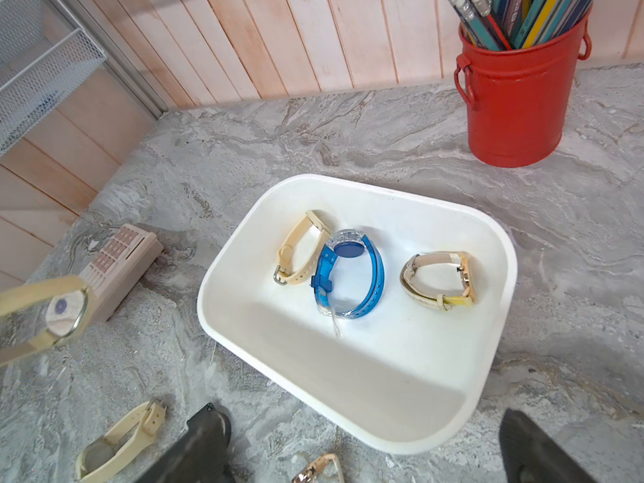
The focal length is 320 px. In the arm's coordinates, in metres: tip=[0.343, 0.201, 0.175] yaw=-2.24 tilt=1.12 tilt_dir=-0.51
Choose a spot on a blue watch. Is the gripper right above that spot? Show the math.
Blue watch: at (348, 242)
Where the gripper would land: (445, 471)
Gap right in the picture ≈ -0.062 m
Gap up in the picture ≈ 0.170 m
Picture right, in the arm's axes = (cos(yaw), sin(yaw)) = (cos(-2.24), sin(-2.24)) = (-0.620, -0.784)
Picture up, in the arm's axes = (-sin(yaw), cos(yaw)) = (0.784, -0.620)
Move = gap right × picture right + gap up × picture up = -0.062 × (-0.620, -0.784) + 0.170 × (0.784, -0.620) = (0.172, -0.057) m
New position = tip + move = (0.343, 0.201) + (0.172, -0.057) = (0.515, 0.144) m
Distance to move = √(0.172² + (-0.057)²) = 0.181 m
Lined up (within 0.02 m)? 0.181 ≥ 0.02, so no
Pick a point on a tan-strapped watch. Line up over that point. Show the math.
Tan-strapped watch: at (102, 460)
Where the gripper would land: (445, 471)
Gap right in the picture ≈ -0.304 m
Gap up in the picture ≈ 0.010 m
Picture right, in the arm's axes = (cos(yaw), sin(yaw)) = (cos(-2.24), sin(-2.24)) = (-0.620, -0.784)
Picture up, in the arm's axes = (-sin(yaw), cos(yaw)) = (0.784, -0.620)
Move = gap right × picture right + gap up × picture up = -0.304 × (-0.620, -0.784) + 0.010 × (0.784, -0.620) = (0.196, 0.232) m
New position = tip + move = (0.343, 0.201) + (0.196, 0.232) = (0.539, 0.433) m
Distance to move = √(0.196² + 0.232²) = 0.304 m
Lined up already (within 0.02 m)? 0.304 ≥ 0.02, so no
